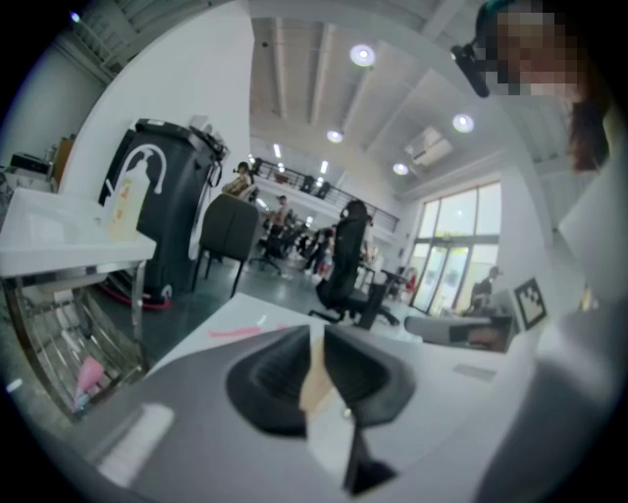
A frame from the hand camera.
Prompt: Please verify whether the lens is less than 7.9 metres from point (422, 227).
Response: Yes

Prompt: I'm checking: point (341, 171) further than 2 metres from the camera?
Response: Yes

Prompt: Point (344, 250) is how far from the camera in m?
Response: 1.05 metres

